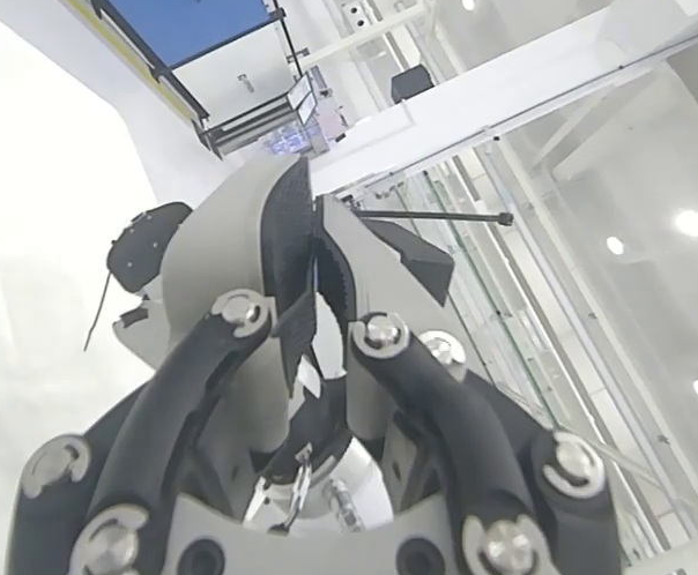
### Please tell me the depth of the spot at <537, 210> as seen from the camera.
4.6 metres

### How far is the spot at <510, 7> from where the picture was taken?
3.8 metres

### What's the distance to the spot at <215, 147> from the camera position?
3.1 metres

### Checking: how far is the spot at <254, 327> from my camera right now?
0.1 metres

